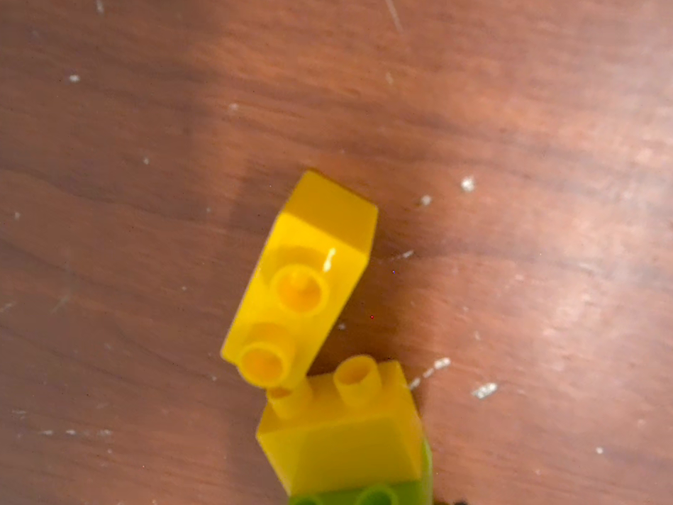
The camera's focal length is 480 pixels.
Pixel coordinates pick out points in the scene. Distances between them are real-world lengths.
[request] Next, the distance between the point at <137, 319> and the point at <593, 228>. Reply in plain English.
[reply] I get 10.4 centimeters.
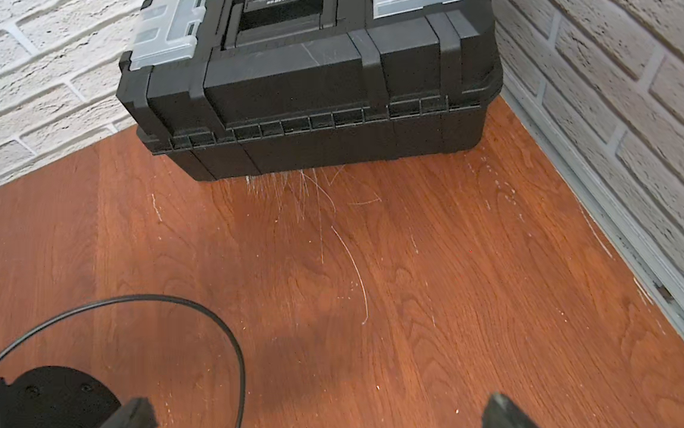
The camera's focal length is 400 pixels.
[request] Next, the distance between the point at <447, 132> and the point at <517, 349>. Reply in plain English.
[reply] I get 21.7 centimeters.
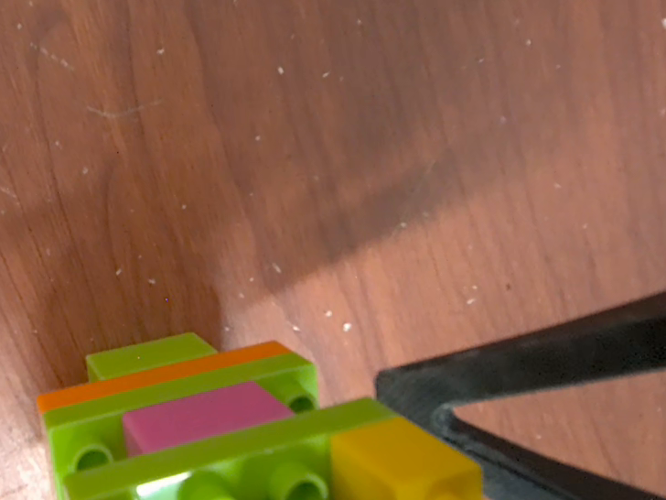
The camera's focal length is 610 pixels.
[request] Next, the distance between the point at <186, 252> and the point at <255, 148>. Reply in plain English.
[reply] I get 3.3 centimeters.
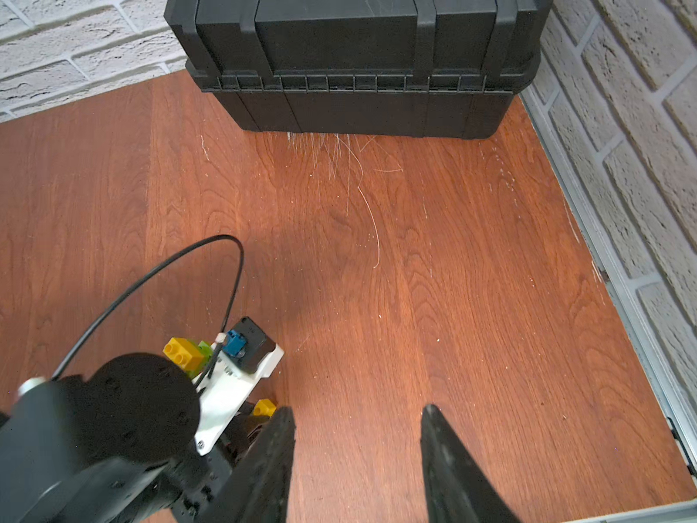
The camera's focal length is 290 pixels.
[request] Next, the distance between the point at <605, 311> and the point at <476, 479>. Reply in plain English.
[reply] I get 37.7 centimeters.
